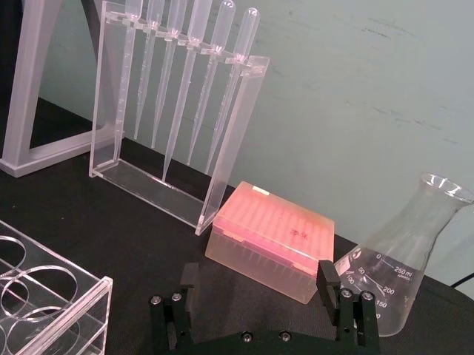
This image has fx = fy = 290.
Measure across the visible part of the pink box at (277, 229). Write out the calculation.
Real size ≈ 9.1 cm
Opposite edges: (254, 279), (291, 202)
Size in the image = √((291 - 254)² + (279 - 202)²) = 85 px
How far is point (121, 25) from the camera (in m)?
0.275
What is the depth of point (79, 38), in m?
0.760
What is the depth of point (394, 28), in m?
0.522
